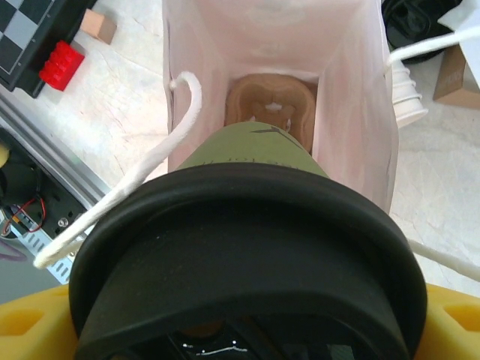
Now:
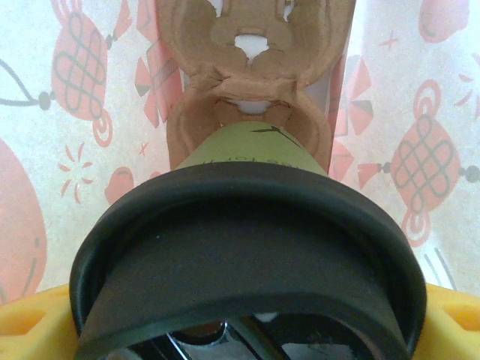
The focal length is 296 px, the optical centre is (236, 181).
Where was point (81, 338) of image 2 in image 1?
on the gripper
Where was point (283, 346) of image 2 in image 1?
moved
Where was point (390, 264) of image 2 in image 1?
on the gripper
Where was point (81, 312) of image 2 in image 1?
on the gripper
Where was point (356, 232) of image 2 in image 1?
on the gripper
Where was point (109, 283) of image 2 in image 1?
on the gripper
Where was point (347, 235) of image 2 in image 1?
on the gripper
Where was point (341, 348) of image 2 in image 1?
on the gripper
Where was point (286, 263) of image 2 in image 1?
on the gripper
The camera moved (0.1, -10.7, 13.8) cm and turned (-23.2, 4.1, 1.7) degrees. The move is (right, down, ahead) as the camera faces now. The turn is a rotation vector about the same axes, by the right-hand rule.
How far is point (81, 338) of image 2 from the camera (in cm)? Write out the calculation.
Match in image 1: it moves with the camera, so can't triangulate
Depth ≈ 5.9 cm
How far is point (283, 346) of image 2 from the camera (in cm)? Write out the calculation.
Match in image 1: it moved, so can't triangulate
Depth ≈ 6.5 cm
